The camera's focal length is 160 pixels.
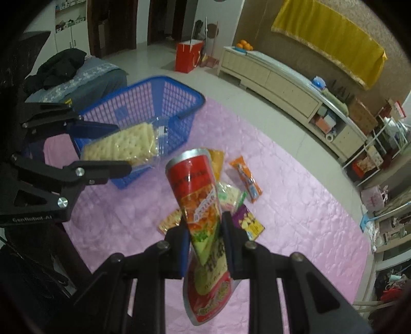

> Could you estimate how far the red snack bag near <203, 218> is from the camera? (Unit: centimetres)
10 cm.
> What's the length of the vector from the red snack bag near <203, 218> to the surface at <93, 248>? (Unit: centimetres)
27 cm.
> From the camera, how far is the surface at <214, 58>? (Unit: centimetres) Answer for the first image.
167 cm.
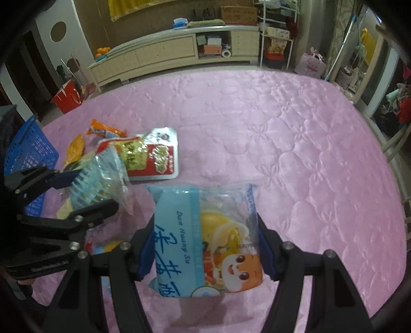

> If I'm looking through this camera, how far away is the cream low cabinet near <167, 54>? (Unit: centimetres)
108 cm.
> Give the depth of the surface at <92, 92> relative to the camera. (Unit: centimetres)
137 cm.
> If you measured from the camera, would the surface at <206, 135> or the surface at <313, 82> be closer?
The surface at <206, 135>.
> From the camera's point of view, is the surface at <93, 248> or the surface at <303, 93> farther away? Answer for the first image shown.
The surface at <303, 93>.
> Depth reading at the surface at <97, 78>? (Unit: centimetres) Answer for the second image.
112 cm.
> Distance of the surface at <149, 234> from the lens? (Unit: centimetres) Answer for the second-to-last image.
26 cm.
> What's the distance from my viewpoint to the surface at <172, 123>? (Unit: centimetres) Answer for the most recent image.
25 cm.
